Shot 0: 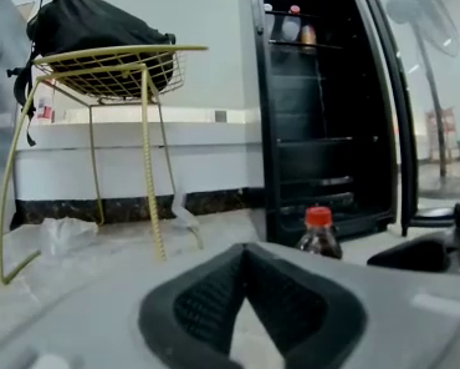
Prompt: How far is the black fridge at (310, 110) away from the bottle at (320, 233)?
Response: 65cm.

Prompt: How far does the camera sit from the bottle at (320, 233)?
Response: 21cm.

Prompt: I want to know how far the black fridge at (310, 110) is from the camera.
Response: 70cm.

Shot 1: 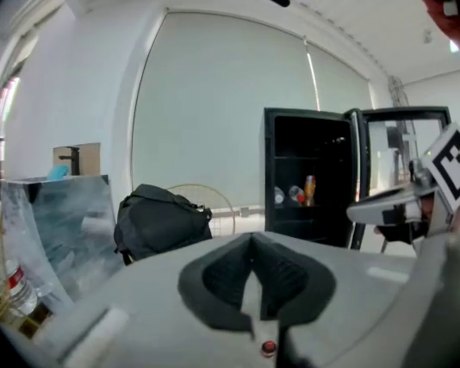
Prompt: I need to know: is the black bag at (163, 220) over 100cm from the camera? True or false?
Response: False.

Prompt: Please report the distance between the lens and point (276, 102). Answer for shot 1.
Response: 103cm.

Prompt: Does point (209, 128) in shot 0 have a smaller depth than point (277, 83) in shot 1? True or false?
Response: True.

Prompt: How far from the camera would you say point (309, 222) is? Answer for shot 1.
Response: 71cm.

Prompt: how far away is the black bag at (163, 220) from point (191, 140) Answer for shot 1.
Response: 66cm.

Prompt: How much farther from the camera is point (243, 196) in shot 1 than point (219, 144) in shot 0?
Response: 26cm.

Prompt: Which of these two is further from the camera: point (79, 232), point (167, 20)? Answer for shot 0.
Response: Point (167, 20).

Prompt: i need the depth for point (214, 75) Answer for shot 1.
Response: 92cm.

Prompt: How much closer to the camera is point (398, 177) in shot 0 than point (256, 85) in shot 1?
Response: 58cm.

